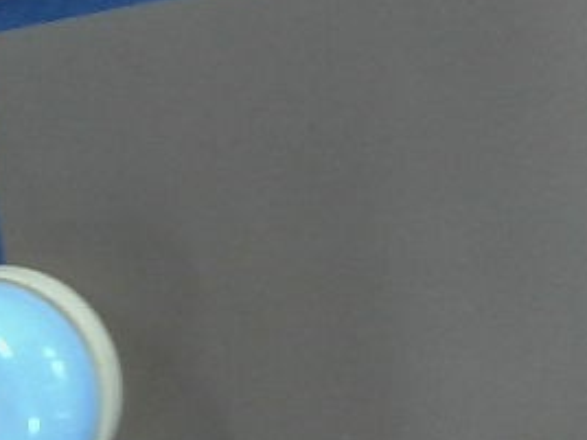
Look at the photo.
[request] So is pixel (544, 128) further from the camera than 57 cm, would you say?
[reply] no
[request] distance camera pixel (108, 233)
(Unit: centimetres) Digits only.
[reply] 27.5
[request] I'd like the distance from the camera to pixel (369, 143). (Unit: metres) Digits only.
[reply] 0.268
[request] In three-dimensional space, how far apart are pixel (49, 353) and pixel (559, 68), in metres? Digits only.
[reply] 0.146
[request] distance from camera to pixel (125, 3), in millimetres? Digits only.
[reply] 269
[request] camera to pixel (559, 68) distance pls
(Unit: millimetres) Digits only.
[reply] 265
